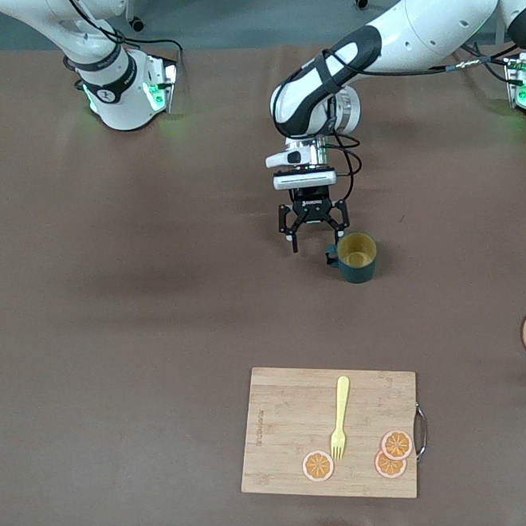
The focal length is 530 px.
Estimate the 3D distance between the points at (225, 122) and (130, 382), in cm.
65.8
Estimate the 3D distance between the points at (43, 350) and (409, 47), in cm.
93.1
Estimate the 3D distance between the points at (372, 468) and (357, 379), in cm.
17.1
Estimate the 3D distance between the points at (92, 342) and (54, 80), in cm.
71.9
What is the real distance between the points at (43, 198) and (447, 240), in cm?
94.1
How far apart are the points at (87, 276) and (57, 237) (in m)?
0.133
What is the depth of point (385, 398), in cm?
103.5
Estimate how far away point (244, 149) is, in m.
1.269
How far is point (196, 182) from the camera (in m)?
1.238
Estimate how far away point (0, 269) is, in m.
1.164
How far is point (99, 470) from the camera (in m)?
1.012
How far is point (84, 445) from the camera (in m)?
1.030
